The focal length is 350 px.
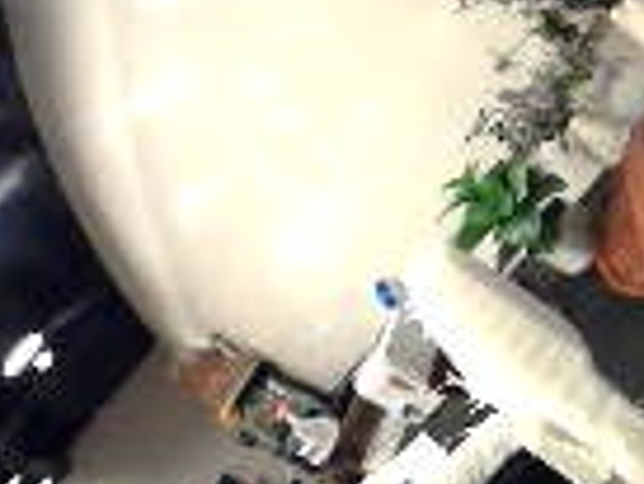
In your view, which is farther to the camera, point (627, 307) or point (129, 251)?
point (129, 251)

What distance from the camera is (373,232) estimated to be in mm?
982

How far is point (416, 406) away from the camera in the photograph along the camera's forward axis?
31.77 inches

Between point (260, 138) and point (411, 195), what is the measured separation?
45.0 centimetres

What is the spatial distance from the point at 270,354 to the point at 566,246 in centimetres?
228.5

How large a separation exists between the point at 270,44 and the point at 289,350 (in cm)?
178.5

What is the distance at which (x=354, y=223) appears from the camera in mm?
996

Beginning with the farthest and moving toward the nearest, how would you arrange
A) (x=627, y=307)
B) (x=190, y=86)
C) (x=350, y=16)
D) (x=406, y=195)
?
(x=190, y=86)
(x=406, y=195)
(x=350, y=16)
(x=627, y=307)

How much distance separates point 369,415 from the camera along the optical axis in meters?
1.581

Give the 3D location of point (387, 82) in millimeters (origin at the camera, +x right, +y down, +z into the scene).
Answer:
(123, -309, 636)

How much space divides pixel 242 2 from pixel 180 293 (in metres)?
2.375

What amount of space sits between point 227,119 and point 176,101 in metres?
0.250

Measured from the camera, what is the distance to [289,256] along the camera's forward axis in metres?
1.334

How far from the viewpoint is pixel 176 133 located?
1224 millimetres

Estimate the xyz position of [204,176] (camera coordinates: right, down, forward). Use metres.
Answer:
(-0.437, -0.223, 1.300)

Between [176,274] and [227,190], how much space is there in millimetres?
1382

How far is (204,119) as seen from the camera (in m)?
1.066

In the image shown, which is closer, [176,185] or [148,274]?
[176,185]

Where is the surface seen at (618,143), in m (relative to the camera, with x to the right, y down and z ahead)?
(0.409, -0.113, 0.372)

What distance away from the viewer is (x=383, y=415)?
5.221 ft

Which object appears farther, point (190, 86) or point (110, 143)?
point (110, 143)

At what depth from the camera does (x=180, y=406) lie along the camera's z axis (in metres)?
5.679

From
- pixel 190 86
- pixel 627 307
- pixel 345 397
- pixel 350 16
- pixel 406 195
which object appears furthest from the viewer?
pixel 345 397
